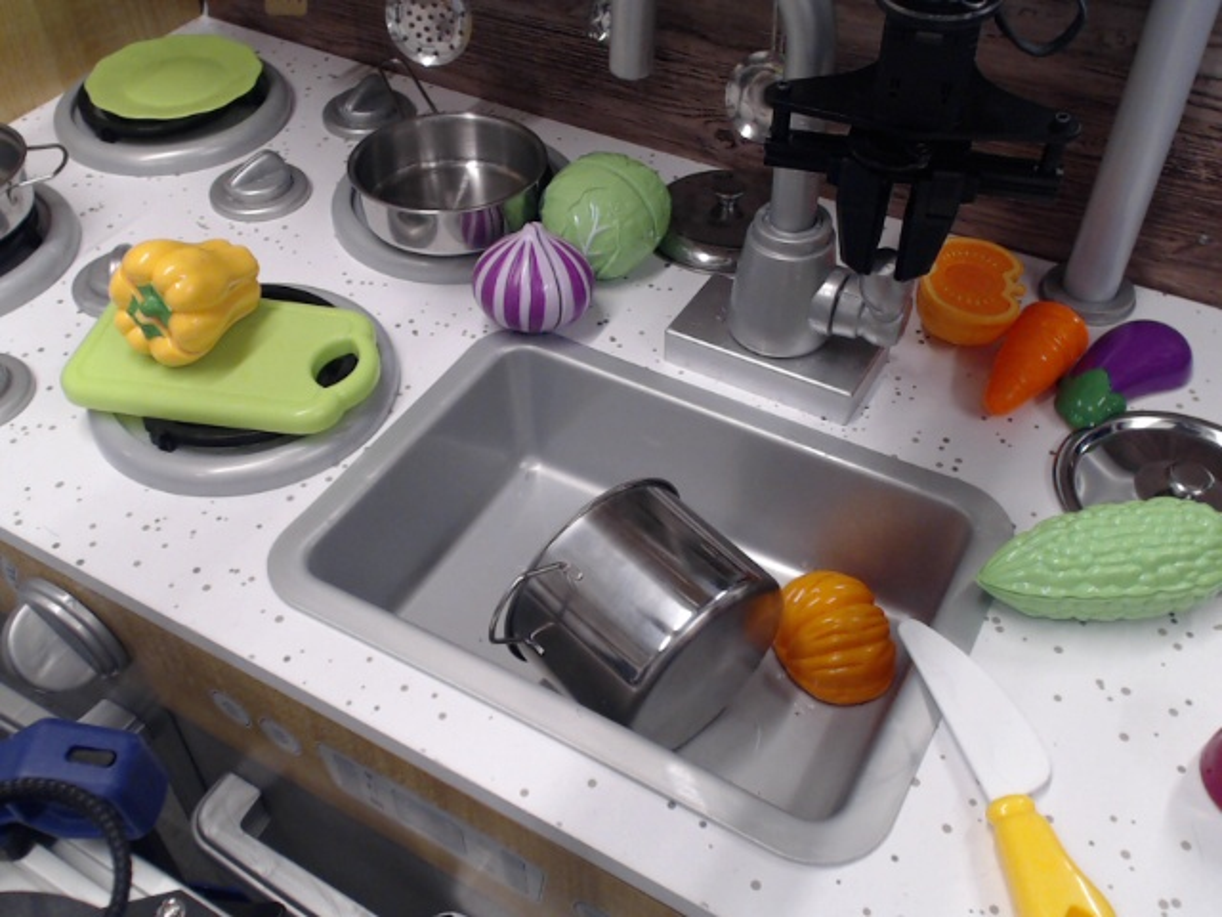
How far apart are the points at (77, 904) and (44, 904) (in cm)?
0.7
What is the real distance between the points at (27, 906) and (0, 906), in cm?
0.6
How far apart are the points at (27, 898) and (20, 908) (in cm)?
0.2
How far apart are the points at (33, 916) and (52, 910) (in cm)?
0.4
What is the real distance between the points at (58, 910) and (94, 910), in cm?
0.8
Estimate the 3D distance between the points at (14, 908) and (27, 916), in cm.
0.4
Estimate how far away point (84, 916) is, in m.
0.256
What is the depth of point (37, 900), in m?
0.258
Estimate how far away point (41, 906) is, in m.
0.257
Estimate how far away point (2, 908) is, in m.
0.257
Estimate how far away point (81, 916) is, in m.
0.256
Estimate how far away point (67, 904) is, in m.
0.258
